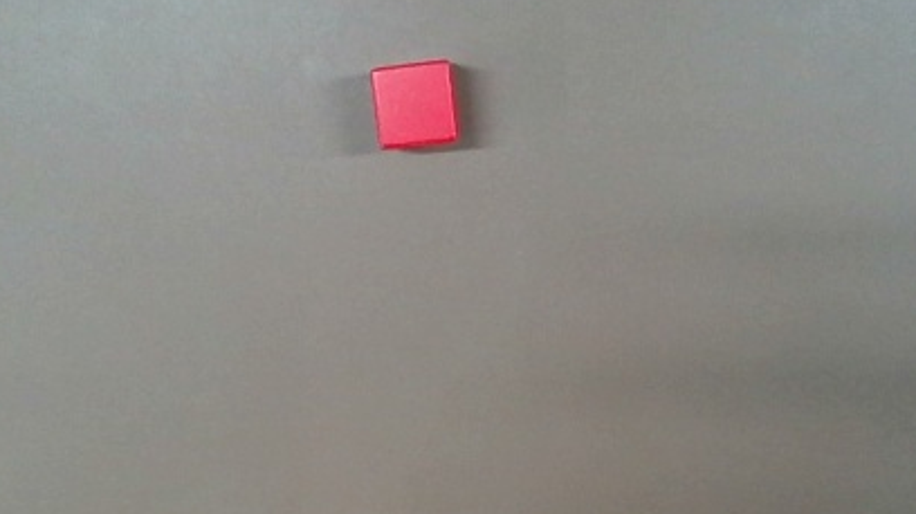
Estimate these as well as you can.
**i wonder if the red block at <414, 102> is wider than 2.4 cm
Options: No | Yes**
Yes

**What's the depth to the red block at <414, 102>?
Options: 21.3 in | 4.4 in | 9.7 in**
21.3 in

